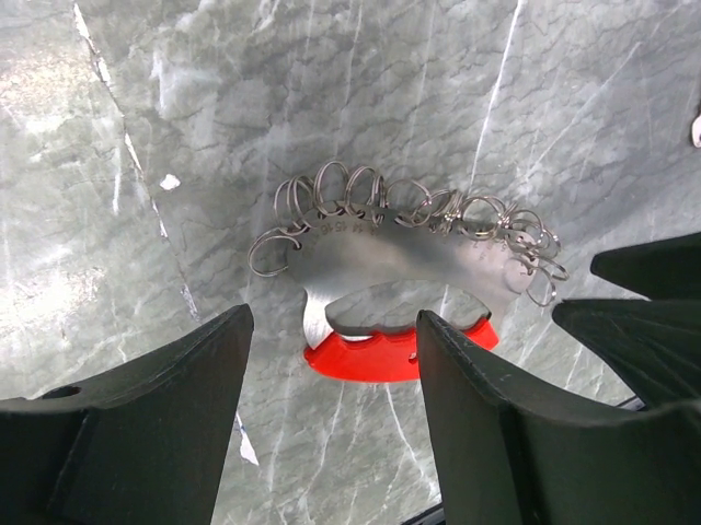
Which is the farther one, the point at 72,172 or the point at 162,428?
the point at 72,172

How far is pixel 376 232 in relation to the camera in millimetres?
204

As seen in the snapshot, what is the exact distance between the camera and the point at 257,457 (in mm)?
223

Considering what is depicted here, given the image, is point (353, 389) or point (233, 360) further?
point (353, 389)

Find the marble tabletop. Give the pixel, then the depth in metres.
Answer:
(219, 109), 0.161 metres

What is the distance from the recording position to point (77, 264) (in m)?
0.16

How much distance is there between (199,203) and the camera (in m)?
0.17

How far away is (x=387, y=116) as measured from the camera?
0.19 metres

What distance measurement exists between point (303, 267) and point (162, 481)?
4.81 inches

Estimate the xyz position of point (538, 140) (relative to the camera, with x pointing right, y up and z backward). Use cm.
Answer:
(9.9, 6.5, -22.2)

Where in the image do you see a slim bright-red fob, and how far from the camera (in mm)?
(378, 361), 223 mm

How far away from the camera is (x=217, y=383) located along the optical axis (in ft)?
0.38

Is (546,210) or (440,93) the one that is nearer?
(440,93)

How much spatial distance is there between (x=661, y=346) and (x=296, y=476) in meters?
0.19

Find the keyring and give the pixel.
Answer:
(408, 260)

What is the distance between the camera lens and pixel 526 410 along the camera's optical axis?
6.3 cm

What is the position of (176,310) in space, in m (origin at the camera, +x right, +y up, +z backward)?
(-0.073, -0.019, -0.181)

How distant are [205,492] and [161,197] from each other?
10.7cm

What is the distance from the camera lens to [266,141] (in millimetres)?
172

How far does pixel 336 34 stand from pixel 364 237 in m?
0.09
